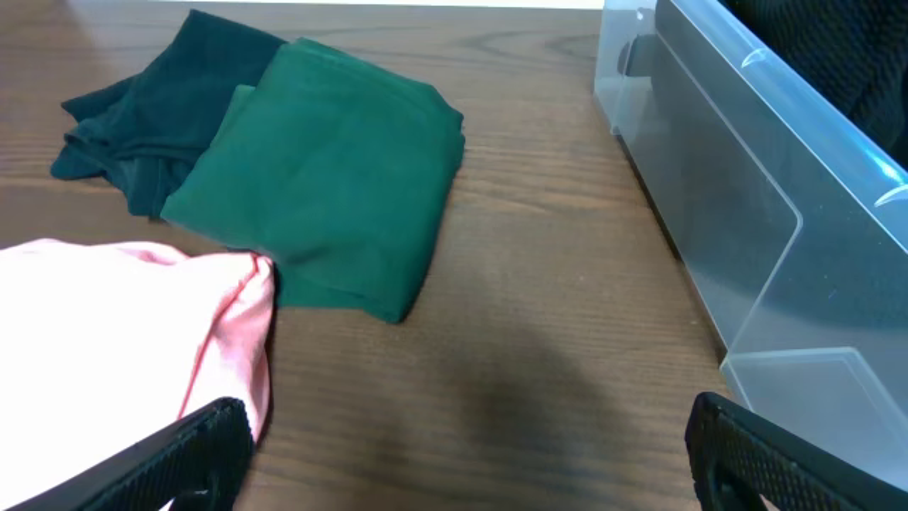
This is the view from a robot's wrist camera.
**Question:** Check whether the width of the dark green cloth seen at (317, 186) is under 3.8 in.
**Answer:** No

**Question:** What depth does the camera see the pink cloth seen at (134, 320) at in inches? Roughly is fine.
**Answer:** 8 in

